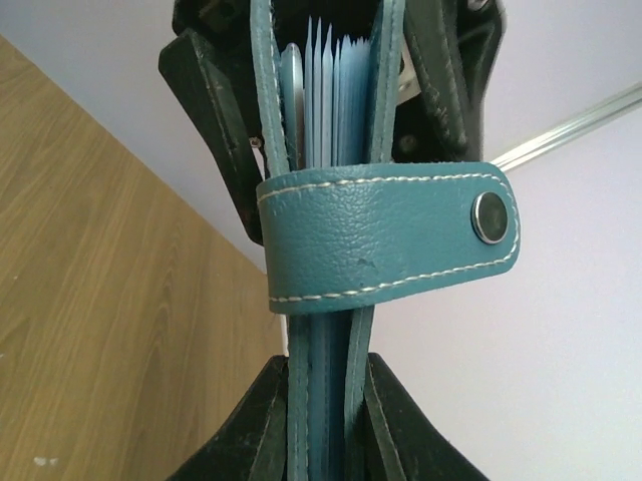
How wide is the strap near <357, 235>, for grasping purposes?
0.9 inches.
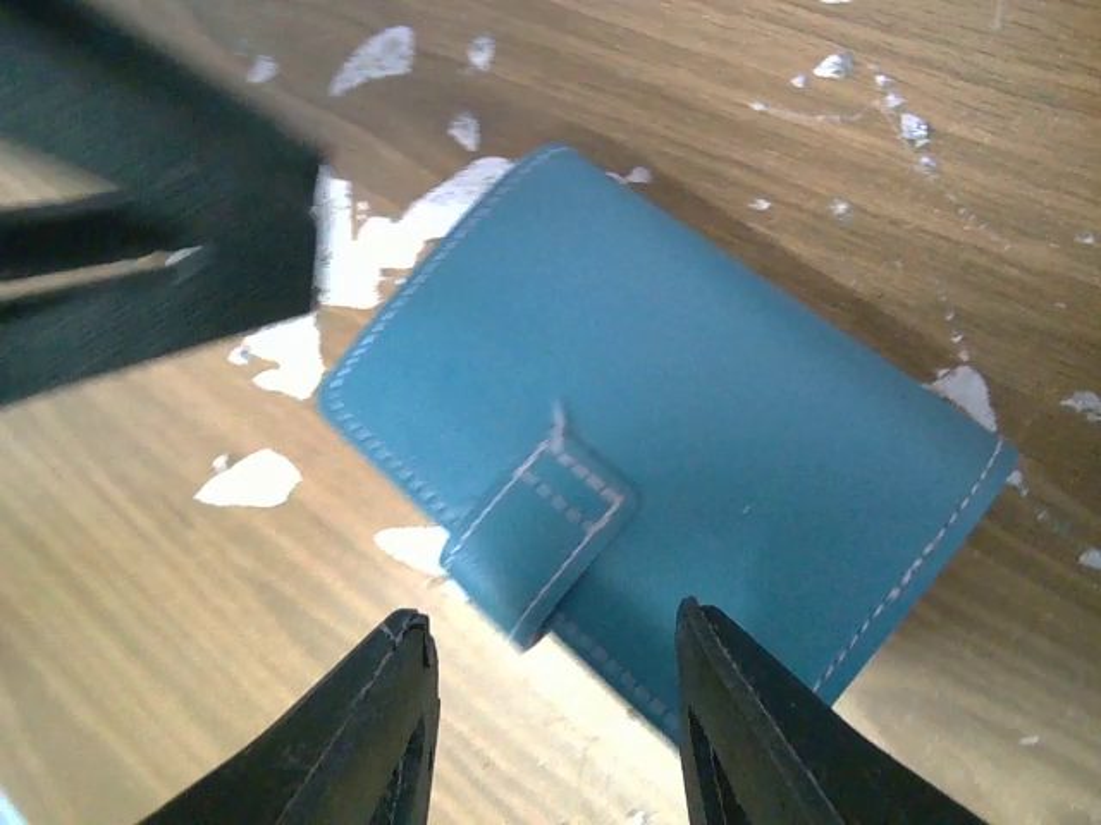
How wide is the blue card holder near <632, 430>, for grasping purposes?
4.0 inches.
